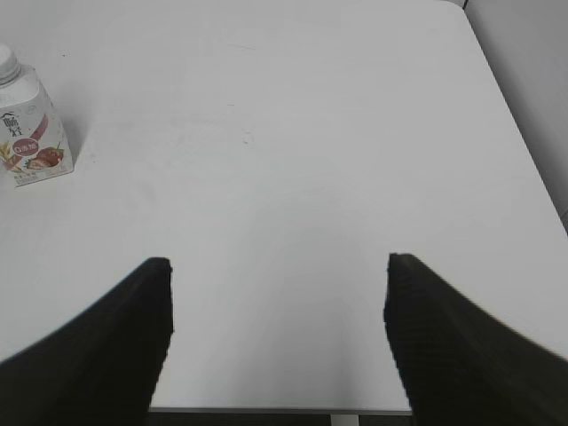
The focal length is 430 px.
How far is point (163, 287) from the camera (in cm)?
11.1
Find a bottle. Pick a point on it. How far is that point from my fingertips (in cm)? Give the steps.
Where the fingertips would meet: pixel (282, 288), depth: about 12.1 cm
Bottle: pixel (31, 124), depth: about 41.2 cm
Ahead = object depth - fingertip depth = 41.2 - 12.1 = 29.1 cm
Right of the fingertips: about -23.8 cm
Down from the fingertips: about -9.3 cm
Distance = sqrt(ahead^2 + right^2 + down^2) = sqrt(29.1^2 + (-23.8)^2 + (-9.3)^2) = 38.7 cm
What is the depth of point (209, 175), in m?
0.46
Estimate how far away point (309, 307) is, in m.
0.37
